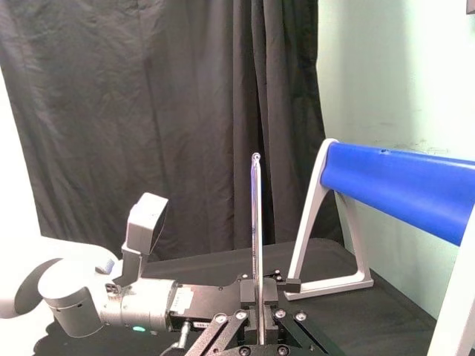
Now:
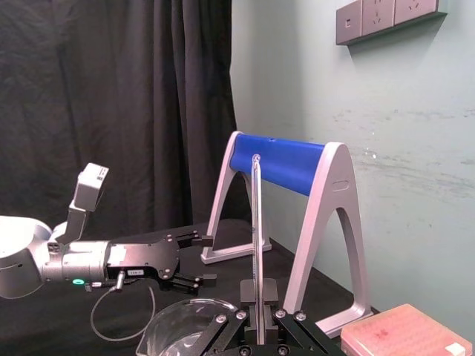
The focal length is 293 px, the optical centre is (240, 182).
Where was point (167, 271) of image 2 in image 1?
hidden
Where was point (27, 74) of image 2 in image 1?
[120, 89]
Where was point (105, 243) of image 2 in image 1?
[170, 283]
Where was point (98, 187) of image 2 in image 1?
[151, 227]
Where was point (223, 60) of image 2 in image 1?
[309, 54]
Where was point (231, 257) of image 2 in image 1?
[321, 294]
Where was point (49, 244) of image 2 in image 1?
[107, 285]
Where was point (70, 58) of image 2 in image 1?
[155, 70]
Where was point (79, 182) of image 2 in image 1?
[130, 221]
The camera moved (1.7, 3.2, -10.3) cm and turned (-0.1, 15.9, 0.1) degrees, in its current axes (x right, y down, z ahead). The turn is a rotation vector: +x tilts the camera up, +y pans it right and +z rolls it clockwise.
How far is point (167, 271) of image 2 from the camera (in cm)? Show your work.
Same point in image 1: hidden, so can't triangulate
Estimated depth ≈ 39.5 cm
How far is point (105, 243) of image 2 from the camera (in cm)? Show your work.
Same point in image 1: (170, 283)
Lens distortion: small
Corrected for the turn = (170, 283) rotated by (0.1, -15.9, -0.1) degrees = (76, 294)
Shift in y = 294 − 243 = 51 px
Pixels from centre = 294 − 182 = 112 px
Depth = (focal length × move down − pixels from centre × move ahead) / shift = (293 × 3.2 − 112 × (-10.3)) / 51 = (937.6 − (-1153.6)) / 51 = 2091.2 / 51 = 41.0 cm
